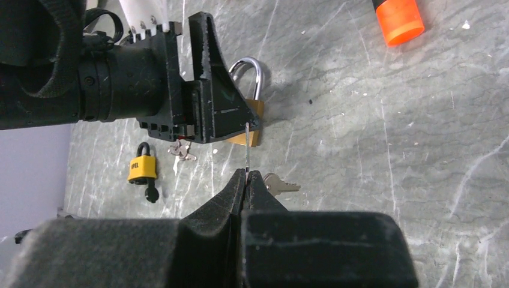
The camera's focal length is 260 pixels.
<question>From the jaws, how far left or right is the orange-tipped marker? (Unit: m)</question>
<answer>0.110 meters right</answer>
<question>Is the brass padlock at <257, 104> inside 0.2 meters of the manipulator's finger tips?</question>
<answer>yes</answer>
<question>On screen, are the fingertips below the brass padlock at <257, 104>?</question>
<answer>yes</answer>
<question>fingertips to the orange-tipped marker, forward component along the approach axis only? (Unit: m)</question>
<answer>roughly 0.112 meters</answer>
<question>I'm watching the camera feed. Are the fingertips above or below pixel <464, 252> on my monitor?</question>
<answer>above</answer>
